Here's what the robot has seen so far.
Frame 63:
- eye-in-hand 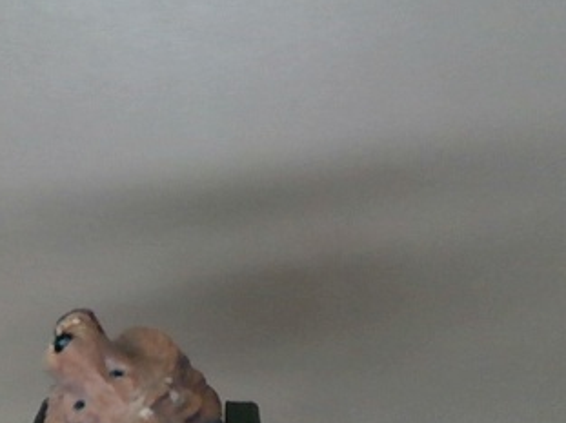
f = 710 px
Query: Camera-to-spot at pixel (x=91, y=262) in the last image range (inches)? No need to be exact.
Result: Approx. 16 inches.
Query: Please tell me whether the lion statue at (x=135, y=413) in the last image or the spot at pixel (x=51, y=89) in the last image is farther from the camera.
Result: The spot at pixel (x=51, y=89) in the last image.
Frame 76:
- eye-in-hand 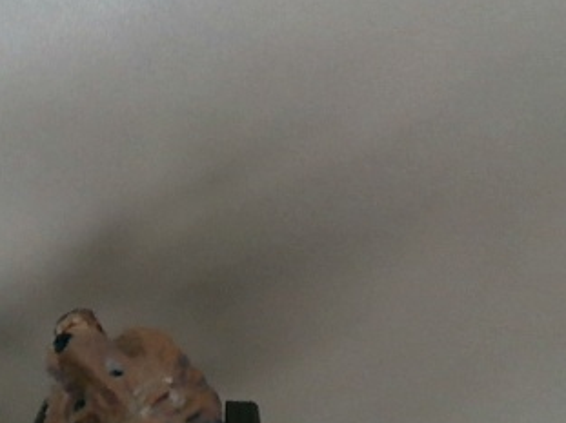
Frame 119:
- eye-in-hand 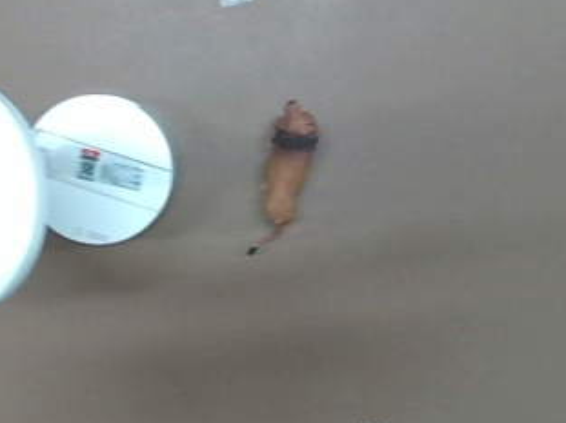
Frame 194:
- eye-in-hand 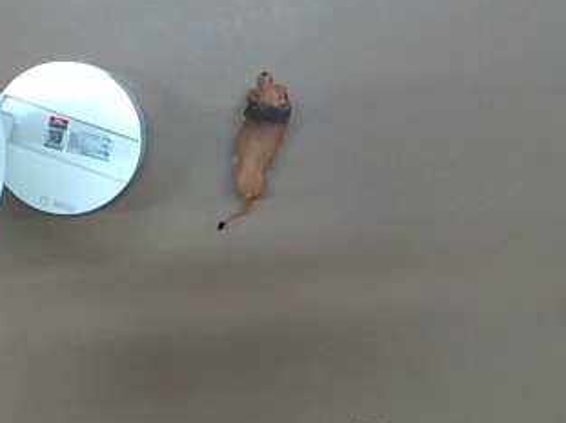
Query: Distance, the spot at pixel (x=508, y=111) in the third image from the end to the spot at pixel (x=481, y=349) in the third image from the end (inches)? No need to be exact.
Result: Approx. 4 inches.
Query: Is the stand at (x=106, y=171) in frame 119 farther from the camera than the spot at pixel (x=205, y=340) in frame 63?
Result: Yes.
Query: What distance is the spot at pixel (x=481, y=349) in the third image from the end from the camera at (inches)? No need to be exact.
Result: Approx. 13 inches.
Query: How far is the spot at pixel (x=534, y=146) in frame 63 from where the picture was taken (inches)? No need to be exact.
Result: Approx. 16 inches.
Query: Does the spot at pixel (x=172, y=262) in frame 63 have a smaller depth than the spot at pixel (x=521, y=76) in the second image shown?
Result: No.
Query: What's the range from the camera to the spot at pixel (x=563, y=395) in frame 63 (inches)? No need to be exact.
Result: Approx. 17 inches.
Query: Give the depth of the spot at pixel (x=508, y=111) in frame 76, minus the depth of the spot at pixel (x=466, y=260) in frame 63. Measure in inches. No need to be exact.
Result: -4 inches.
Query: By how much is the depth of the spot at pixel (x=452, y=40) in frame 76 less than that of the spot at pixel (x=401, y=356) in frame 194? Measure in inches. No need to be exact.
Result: 12 inches.
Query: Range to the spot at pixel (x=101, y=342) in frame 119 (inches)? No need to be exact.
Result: Approx. 23 inches.
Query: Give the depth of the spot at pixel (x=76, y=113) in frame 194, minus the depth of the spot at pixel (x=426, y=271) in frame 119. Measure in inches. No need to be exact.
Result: -3 inches.
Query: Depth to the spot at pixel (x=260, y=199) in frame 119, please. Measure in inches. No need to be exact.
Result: Approx. 23 inches.
